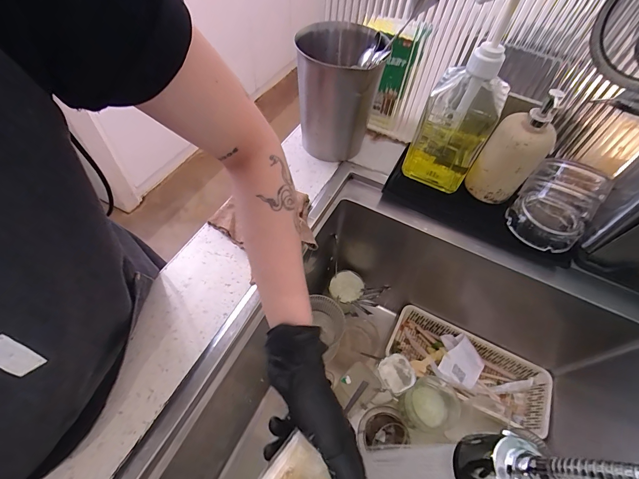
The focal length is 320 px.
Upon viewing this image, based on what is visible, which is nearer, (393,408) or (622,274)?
(622,274)

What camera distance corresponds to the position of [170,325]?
0.399 metres

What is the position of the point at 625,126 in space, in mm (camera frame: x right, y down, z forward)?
(429, -158, 454)

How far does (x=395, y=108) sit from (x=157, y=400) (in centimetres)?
59.1

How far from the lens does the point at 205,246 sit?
1.535ft

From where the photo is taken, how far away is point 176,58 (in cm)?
20.9

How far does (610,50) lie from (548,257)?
28.3 cm

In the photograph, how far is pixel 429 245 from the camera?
0.594 metres

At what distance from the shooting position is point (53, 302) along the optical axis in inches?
8.48

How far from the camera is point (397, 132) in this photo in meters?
0.634

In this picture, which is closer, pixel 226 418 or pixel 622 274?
pixel 622 274

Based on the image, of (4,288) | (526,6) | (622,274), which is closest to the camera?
(4,288)

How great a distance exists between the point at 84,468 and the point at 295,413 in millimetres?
224

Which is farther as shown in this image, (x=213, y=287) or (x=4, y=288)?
(x=213, y=287)

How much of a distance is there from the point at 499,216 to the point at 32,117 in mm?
564

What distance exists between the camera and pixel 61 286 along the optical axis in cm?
21.9

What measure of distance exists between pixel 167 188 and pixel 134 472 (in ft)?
4.617

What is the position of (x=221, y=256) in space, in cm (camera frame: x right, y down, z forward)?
(-13.9, 2.4, 46.1)

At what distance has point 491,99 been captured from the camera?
0.468 metres

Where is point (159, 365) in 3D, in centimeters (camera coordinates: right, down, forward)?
(-18.3, 14.5, 37.2)

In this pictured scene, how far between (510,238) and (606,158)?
188 millimetres

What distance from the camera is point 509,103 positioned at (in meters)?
0.508

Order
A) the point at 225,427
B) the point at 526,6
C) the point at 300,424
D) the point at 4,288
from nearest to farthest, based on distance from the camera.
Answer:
the point at 4,288
the point at 300,424
the point at 526,6
the point at 225,427
